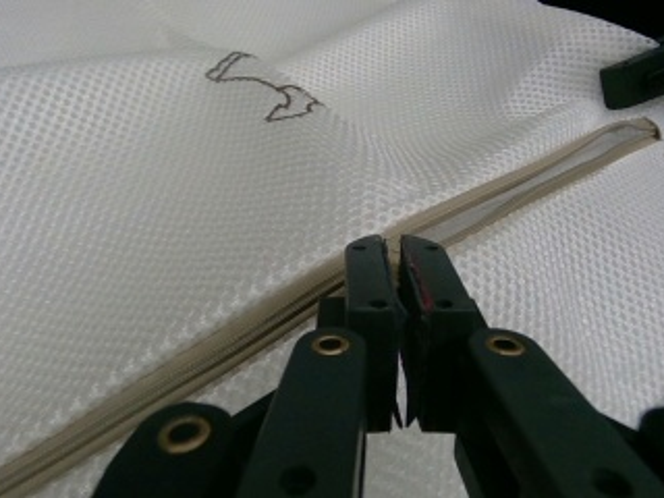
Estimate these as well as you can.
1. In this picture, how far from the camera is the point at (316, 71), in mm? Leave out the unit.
276
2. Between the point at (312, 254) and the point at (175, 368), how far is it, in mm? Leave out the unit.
54
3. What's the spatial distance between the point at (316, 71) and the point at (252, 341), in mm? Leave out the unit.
199
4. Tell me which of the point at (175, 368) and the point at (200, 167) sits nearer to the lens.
point at (175, 368)
